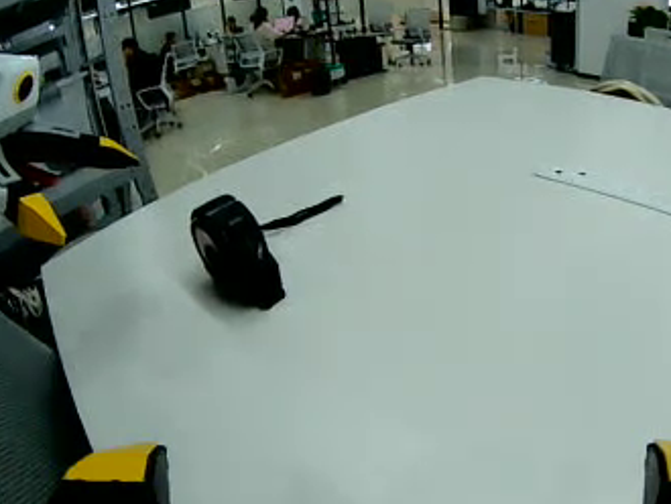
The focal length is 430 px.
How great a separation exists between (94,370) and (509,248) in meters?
0.408

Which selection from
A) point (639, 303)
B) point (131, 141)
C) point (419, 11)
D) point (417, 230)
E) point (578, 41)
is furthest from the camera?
point (419, 11)

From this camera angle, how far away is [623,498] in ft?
0.548

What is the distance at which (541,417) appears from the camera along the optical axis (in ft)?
0.755

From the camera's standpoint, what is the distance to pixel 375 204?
514mm

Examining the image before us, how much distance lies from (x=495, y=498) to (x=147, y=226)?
546 mm

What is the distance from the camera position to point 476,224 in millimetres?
439

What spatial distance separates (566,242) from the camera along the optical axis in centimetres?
38.3

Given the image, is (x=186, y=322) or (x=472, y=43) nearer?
(x=186, y=322)

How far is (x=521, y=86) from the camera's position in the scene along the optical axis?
1.008 meters

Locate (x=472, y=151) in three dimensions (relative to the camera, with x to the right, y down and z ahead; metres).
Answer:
(0.208, -0.156, 0.624)

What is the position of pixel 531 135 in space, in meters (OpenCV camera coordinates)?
(0.332, -0.204, 0.663)

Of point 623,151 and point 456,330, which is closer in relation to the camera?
point 456,330

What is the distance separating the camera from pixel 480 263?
38.1 cm

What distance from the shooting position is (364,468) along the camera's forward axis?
0.228m

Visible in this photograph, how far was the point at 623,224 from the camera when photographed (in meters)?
0.392

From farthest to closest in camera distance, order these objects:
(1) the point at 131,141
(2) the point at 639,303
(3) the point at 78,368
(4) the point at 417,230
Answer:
(1) the point at 131,141, (4) the point at 417,230, (3) the point at 78,368, (2) the point at 639,303

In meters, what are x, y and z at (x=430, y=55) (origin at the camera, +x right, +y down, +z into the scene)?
(1.223, -2.717, 5.379)

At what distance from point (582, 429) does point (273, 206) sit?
1.459 feet

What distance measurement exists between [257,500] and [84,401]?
7.40 inches

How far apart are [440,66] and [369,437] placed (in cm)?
563.9

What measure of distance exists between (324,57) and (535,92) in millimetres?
4554
